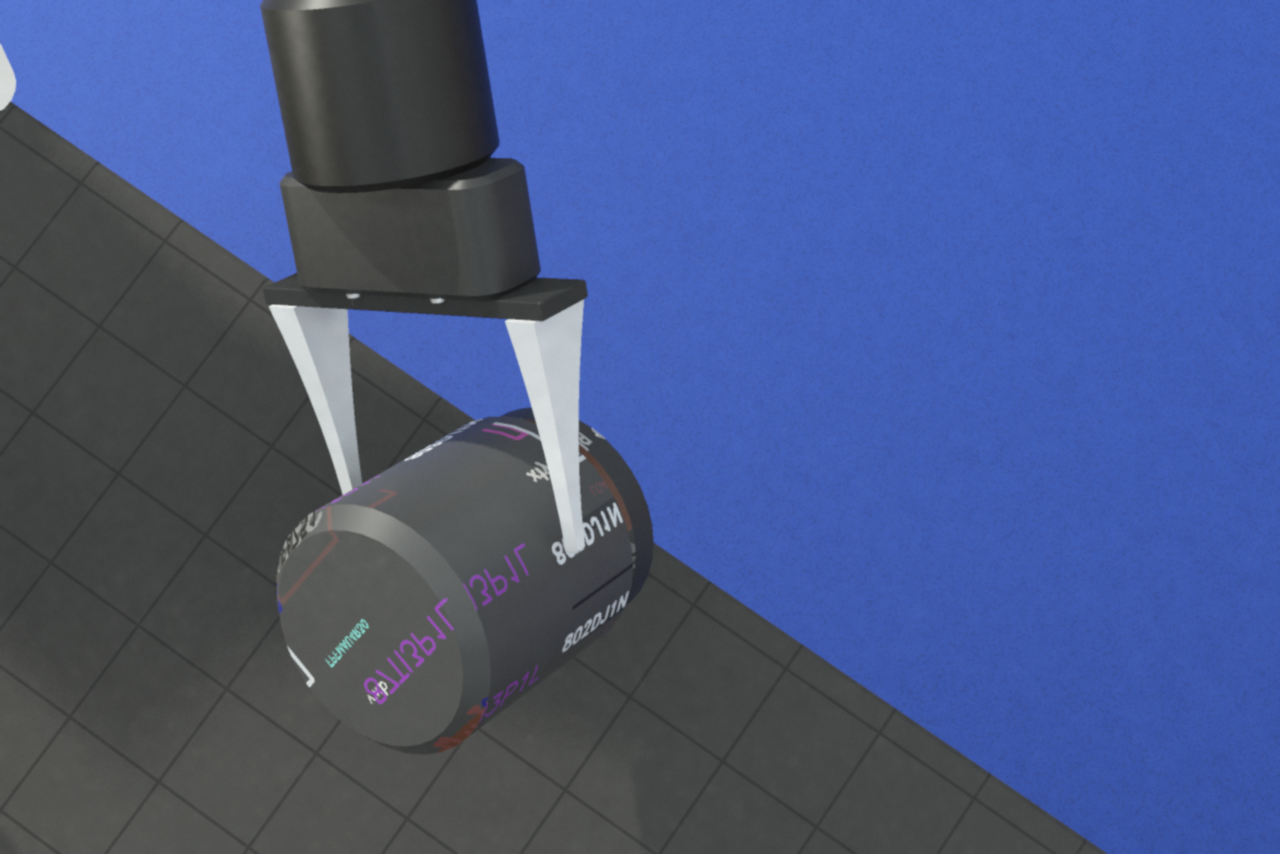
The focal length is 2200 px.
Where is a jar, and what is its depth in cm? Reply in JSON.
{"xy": [458, 581], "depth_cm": 66.0}
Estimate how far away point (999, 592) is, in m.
1.589
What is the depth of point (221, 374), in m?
0.853
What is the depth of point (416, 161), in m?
0.646
